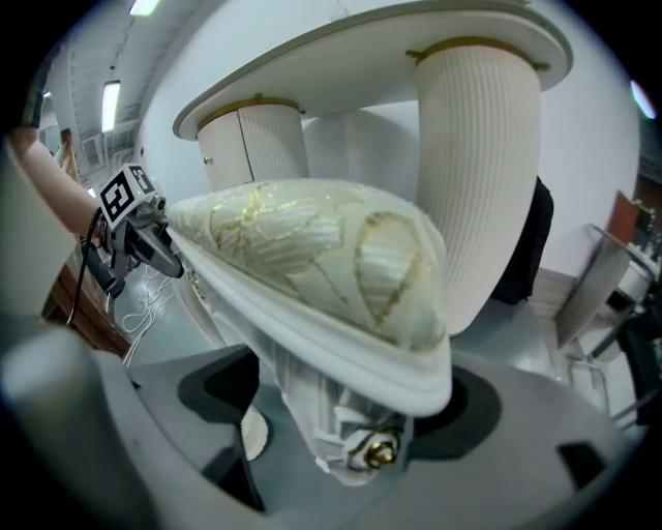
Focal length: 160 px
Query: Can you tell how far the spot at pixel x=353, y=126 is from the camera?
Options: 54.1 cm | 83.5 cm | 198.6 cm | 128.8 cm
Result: 54.1 cm
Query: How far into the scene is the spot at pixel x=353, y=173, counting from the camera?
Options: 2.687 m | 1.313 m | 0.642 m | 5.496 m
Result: 0.642 m
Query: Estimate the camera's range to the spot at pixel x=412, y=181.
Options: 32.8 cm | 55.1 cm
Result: 55.1 cm
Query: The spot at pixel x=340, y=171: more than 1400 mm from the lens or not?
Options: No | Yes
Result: No
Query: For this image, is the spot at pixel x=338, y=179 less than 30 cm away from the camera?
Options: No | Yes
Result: No
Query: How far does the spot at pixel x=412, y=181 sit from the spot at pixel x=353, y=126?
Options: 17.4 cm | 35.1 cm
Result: 35.1 cm
